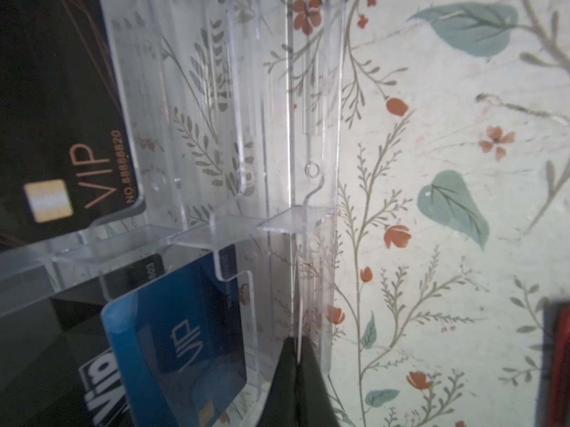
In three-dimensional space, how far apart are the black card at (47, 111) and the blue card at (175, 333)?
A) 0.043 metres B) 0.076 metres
B
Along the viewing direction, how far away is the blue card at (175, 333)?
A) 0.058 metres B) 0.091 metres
B
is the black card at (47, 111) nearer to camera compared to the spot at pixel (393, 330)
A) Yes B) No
A
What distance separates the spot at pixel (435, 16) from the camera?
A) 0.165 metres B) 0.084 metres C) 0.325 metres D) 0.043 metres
B
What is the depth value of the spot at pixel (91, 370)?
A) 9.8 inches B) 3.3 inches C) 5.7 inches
B
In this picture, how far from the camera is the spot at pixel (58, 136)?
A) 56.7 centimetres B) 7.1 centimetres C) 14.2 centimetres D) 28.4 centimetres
B
